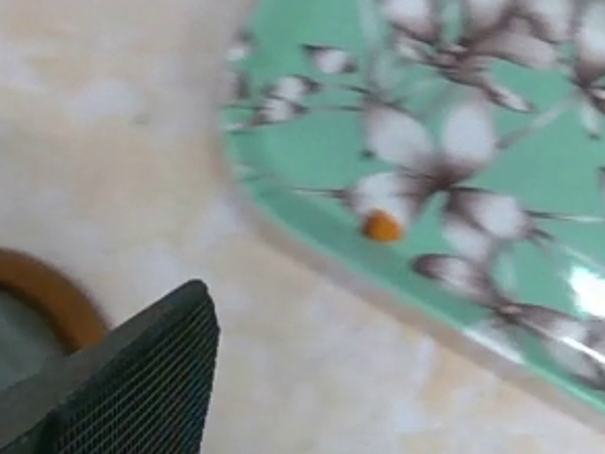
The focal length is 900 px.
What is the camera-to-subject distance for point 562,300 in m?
0.278

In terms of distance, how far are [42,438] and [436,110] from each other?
8.49 inches

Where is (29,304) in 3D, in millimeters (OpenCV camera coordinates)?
(-87, 25, 305)

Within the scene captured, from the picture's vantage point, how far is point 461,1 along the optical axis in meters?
0.283

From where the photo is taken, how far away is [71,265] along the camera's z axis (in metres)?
0.313

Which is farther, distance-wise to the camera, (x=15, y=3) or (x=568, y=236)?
(x=15, y=3)

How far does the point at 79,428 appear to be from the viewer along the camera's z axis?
0.095 m

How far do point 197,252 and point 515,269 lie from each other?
10.5cm

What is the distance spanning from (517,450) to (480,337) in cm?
4.6

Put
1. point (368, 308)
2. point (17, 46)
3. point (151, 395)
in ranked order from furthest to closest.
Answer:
point (17, 46), point (368, 308), point (151, 395)

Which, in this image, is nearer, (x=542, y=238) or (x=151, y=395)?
(x=151, y=395)

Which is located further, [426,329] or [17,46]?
[17,46]

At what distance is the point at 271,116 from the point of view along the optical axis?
29.5 centimetres

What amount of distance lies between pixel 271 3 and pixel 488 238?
3.98 inches

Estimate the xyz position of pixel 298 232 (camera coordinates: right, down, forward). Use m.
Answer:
(0.000, 0.001, 0.279)

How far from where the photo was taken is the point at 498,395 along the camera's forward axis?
0.287 meters

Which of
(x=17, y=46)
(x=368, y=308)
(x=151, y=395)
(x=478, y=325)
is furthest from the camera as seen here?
(x=17, y=46)

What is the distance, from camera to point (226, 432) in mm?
303

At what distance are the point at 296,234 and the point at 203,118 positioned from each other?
5.5cm

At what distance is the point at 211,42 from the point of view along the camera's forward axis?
0.995ft

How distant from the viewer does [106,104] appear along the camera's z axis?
1.018ft

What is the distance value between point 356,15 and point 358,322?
3.96 inches

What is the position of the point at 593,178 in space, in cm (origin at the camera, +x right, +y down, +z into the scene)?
(9.3, -1.5, 27.6)
